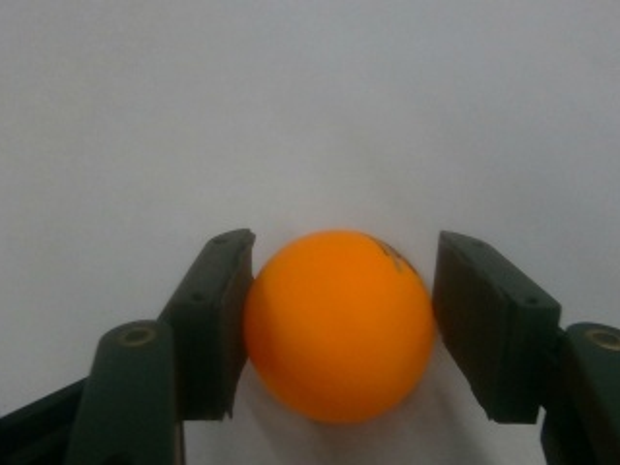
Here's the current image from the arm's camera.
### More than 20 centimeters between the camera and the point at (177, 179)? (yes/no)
No.

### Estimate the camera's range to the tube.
No tube visible.

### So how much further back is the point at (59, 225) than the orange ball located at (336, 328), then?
5.2 centimeters.

